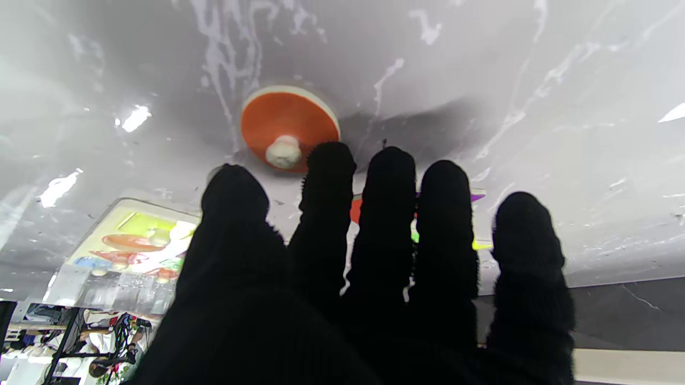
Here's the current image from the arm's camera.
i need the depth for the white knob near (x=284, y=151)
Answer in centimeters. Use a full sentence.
Measured from the camera, the white knob near (x=284, y=151) is 11.1 centimeters away.
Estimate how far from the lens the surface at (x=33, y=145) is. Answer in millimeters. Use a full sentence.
The estimated depth of the surface at (x=33, y=145) from the camera is 127 millimeters.
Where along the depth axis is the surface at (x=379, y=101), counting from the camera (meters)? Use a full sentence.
The surface at (x=379, y=101) sits 0.101 meters from the camera.
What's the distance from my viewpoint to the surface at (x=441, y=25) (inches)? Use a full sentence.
The distance between the lens and the surface at (x=441, y=25) is 3.0 inches.
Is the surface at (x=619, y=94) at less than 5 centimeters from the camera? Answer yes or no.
No.
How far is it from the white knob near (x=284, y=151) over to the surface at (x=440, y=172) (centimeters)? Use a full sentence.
The real-world distance between the white knob near (x=284, y=151) and the surface at (x=440, y=172) is approximately 5.7 centimeters.
